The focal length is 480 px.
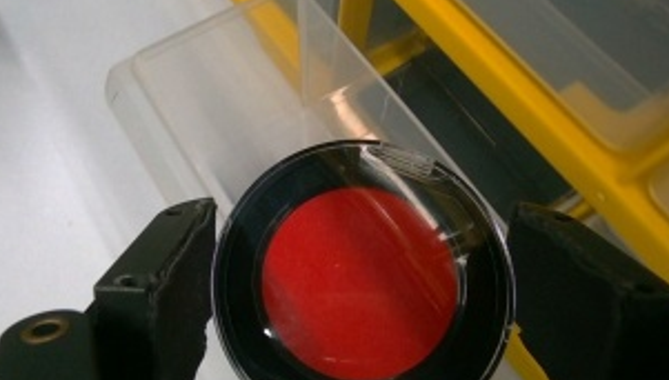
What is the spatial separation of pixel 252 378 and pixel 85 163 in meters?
0.218

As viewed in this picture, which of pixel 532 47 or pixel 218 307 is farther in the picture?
pixel 532 47

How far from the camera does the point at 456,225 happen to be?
0.088m

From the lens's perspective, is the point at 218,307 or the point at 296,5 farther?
the point at 296,5

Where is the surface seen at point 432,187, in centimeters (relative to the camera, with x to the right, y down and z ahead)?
(1.8, 0.0, 9.1)

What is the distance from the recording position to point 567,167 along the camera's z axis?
5.60 inches

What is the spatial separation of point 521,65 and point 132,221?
0.632 feet

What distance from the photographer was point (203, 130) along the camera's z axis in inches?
10.51

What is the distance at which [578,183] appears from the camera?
0.141 meters

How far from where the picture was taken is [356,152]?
9.3 cm

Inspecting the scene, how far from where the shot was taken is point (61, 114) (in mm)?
265

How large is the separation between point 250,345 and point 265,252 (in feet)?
0.053

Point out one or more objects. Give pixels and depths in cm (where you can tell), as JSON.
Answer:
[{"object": "yellow organiser", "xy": [465, 30], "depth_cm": 15.7}, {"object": "disc", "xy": [358, 287], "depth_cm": 8.4}, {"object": "clear drawer", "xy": [201, 85]}]

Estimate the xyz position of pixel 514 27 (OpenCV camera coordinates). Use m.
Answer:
(0.054, -0.049, 0.148)

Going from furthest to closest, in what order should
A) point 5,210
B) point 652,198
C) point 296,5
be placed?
point 5,210 > point 296,5 > point 652,198

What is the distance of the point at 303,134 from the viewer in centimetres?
27.0

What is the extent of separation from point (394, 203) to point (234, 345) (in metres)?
0.038

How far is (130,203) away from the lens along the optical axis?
0.246 metres
